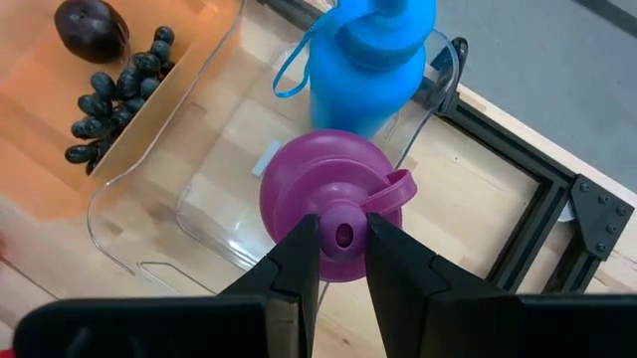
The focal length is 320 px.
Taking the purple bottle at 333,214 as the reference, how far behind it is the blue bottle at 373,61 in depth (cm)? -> 5.8 centimetres
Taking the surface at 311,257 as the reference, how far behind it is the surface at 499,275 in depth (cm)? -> 22.8 centimetres
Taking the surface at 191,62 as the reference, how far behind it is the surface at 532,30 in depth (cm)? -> 98.3 centimetres
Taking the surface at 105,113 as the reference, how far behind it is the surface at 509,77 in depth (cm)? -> 96.1 centimetres
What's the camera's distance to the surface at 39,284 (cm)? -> 30.8 centimetres
